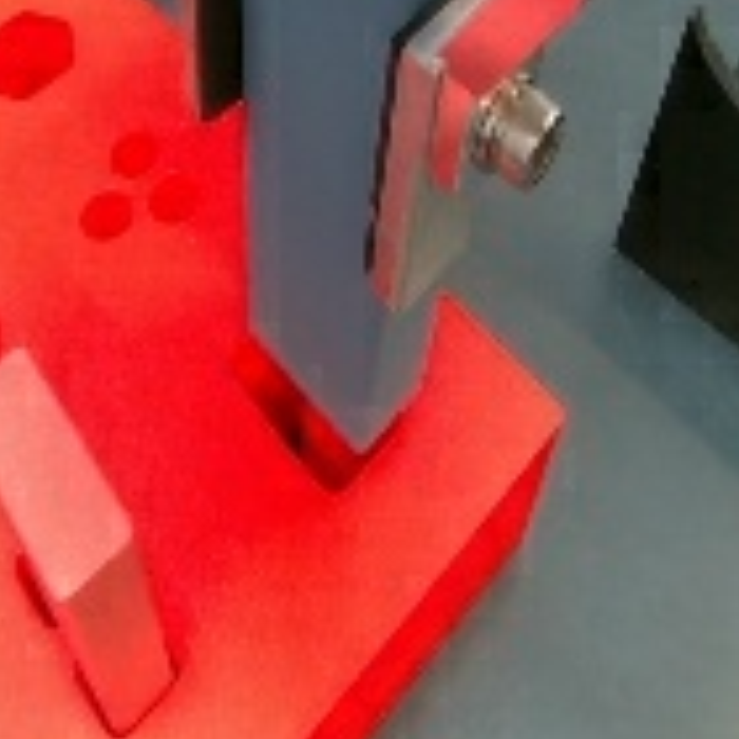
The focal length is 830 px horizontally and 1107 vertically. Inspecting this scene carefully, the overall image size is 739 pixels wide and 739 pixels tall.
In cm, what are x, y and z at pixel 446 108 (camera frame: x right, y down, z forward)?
(1.0, -2.8, 11.7)

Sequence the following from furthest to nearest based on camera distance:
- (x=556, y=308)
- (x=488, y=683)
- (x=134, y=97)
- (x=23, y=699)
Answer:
(x=556, y=308)
(x=134, y=97)
(x=488, y=683)
(x=23, y=699)

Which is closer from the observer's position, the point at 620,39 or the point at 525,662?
the point at 525,662

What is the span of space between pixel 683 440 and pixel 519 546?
0.06m

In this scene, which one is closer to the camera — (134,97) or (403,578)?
(403,578)

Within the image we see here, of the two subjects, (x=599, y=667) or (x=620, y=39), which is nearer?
(x=599, y=667)

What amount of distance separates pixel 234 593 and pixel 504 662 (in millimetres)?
87

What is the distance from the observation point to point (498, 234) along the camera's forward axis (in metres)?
0.31

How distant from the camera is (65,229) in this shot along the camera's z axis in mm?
231

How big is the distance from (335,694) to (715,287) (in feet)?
0.58

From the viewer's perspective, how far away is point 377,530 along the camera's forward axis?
19.7 centimetres

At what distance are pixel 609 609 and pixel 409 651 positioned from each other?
0.230 ft

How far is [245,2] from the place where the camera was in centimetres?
13.9

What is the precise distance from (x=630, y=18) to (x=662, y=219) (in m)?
0.11

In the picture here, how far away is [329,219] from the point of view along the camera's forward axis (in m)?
0.16

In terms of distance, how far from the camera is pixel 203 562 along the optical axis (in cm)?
19.0

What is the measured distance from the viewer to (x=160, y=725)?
17.3 centimetres

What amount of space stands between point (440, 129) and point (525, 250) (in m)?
0.19

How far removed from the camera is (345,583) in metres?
0.19

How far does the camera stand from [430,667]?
0.23 metres

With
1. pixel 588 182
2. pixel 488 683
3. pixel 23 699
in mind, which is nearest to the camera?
pixel 23 699

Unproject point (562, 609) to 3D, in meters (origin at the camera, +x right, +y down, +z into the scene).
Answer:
(0.054, 0.051, 0.246)

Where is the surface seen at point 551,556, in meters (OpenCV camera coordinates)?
(0.053, 0.041, 0.253)
